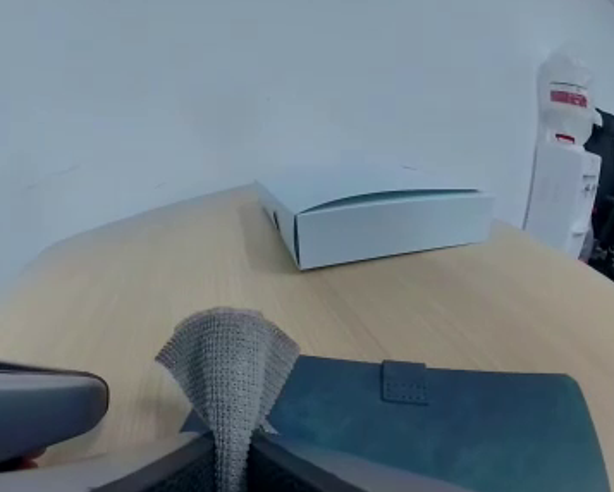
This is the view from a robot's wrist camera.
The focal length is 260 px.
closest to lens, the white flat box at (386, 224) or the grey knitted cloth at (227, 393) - The grey knitted cloth.
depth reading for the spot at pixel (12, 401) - 3.9 cm.
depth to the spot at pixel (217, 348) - 9.2 cm.
